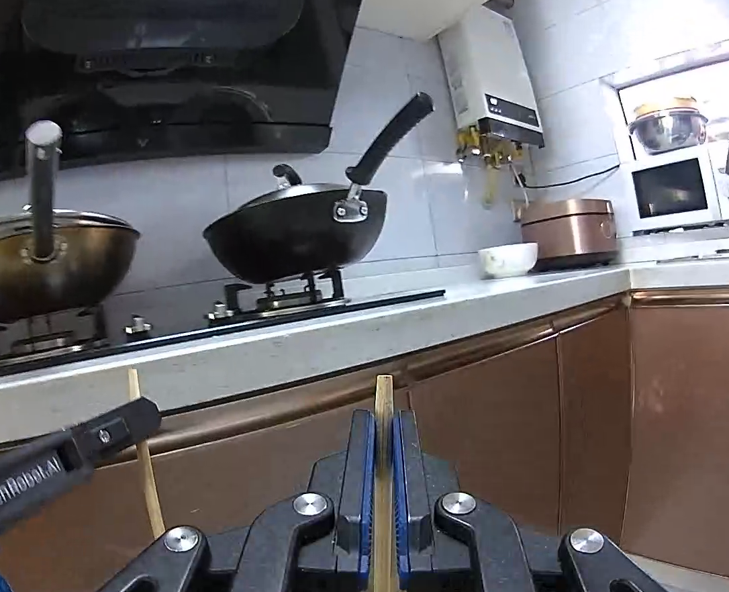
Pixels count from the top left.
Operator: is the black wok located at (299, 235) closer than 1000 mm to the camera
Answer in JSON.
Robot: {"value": true}
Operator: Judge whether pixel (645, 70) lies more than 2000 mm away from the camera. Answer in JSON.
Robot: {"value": false}
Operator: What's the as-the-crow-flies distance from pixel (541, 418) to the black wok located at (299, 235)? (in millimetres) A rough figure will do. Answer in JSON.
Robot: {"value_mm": 447}
